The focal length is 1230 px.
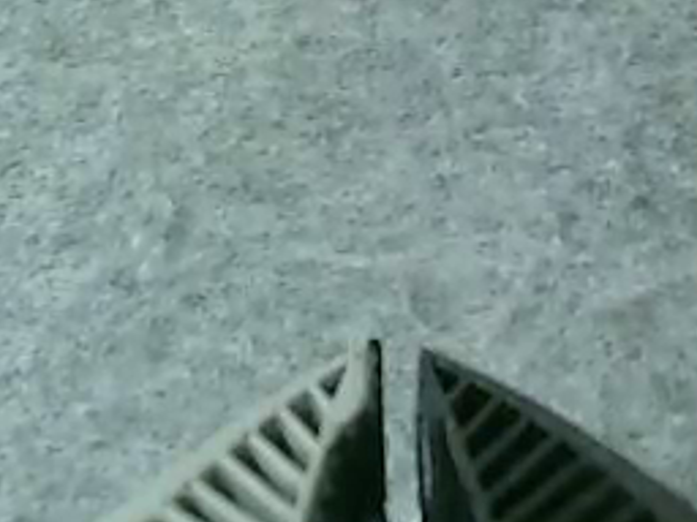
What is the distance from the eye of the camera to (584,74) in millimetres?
378

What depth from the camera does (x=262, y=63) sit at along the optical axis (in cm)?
40.5

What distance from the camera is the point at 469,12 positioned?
0.400 meters

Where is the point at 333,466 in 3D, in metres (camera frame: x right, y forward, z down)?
(-0.001, 0.110, 0.018)

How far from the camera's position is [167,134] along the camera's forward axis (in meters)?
0.397

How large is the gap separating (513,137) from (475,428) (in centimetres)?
26.2

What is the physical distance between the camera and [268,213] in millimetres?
374

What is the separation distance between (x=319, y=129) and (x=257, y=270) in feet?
0.172

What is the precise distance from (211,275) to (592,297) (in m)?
0.111

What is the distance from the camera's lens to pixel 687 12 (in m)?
0.383

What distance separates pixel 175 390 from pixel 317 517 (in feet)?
0.821

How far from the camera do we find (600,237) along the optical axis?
1.141ft

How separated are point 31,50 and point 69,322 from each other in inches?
4.27

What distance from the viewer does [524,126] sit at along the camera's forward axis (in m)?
0.373

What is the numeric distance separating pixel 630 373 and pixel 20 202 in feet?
0.637

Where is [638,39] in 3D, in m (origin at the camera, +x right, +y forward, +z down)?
(0.092, 0.381, -0.071)

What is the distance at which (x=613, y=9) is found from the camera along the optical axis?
1.275 feet

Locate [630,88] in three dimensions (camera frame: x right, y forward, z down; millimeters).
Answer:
(87, 372, -54)
